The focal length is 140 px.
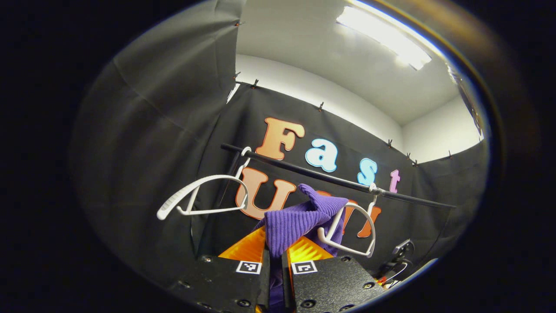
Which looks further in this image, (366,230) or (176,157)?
(366,230)

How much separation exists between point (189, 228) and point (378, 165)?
1.460 m

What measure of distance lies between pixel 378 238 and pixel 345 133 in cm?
98.0

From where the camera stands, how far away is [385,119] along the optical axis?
1.709 meters

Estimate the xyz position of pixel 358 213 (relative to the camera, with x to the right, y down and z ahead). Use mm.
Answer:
(581, 451, 806)

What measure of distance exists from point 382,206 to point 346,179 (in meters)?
0.496

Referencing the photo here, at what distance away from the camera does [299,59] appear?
142.4 cm

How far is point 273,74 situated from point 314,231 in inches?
69.95

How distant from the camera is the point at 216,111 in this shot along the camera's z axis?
2.605 ft

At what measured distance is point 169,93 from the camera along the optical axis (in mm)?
322

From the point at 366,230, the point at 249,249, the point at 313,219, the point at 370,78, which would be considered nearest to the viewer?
the point at 249,249

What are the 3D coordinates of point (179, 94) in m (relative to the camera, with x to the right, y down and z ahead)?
(-0.375, -0.275, 0.378)

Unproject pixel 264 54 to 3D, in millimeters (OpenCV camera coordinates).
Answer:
(-177, -1579, 1366)

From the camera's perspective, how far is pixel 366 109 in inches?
64.31

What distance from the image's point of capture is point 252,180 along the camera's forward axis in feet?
2.399

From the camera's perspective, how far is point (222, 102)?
32.45 inches

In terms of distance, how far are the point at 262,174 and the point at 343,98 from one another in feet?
5.361

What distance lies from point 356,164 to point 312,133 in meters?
0.391

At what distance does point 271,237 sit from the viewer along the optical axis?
0.294 ft

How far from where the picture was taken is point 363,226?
761 mm

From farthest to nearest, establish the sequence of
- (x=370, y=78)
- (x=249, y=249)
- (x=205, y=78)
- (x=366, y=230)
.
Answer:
(x=370, y=78), (x=366, y=230), (x=205, y=78), (x=249, y=249)

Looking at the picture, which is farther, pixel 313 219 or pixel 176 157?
pixel 176 157

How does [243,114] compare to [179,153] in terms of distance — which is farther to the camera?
[243,114]
